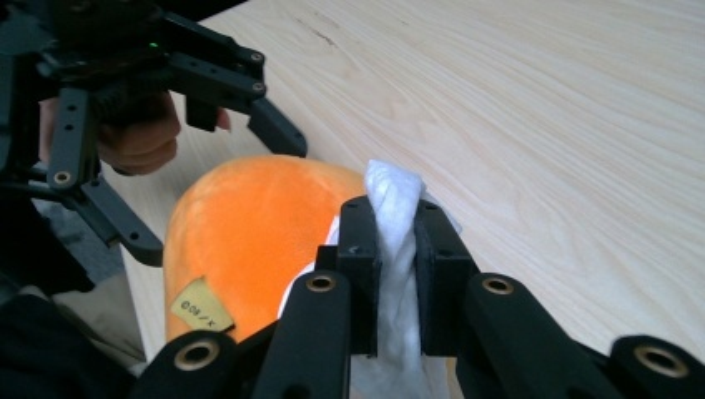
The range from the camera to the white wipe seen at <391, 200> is four inches.
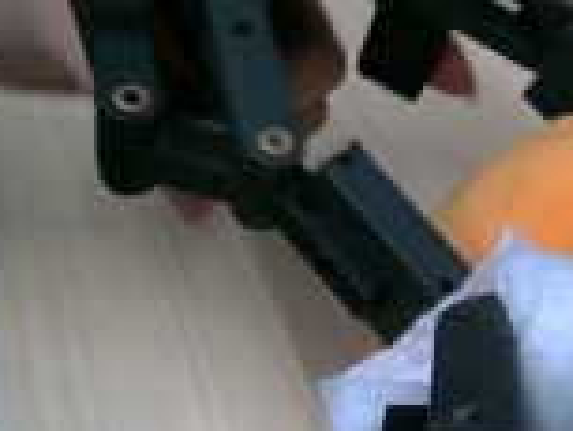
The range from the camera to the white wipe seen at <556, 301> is four inches.
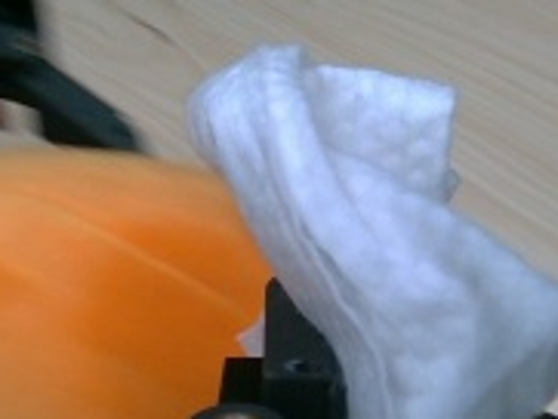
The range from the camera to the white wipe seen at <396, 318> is three inches.
